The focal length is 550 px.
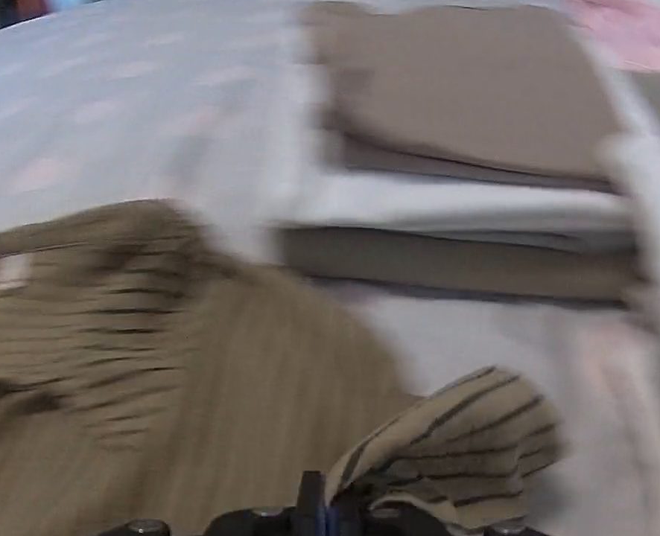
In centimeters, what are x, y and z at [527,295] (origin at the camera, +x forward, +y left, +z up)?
(32.6, -12.2, -1.5)

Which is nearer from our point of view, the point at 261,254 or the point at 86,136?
the point at 261,254

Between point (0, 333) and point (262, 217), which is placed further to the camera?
point (262, 217)

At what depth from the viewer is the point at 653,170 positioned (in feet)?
0.822

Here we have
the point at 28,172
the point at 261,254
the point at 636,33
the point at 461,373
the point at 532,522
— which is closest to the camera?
the point at 532,522

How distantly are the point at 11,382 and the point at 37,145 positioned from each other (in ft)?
1.301

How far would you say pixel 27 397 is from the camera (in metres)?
0.268

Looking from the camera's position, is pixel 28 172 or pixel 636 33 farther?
pixel 636 33

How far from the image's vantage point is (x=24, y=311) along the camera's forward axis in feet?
1.107

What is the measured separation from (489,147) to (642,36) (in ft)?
1.854

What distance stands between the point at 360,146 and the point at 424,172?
0.037 meters

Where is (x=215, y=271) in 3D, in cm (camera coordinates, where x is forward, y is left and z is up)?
(33.4, 7.0, -0.1)

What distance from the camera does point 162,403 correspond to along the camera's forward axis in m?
0.267

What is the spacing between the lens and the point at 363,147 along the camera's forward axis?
299 mm

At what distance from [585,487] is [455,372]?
0.307 ft

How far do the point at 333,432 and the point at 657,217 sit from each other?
0.616ft

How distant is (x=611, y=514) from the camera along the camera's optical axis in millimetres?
215

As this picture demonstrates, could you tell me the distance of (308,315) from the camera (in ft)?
0.966

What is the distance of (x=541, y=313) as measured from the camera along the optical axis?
1.036 ft

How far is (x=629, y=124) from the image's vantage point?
30.3cm

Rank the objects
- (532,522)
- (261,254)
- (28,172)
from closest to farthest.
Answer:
(532,522)
(261,254)
(28,172)

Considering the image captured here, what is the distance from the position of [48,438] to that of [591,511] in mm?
275

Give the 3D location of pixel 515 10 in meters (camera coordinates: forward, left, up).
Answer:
(0.420, -0.155, 0.225)
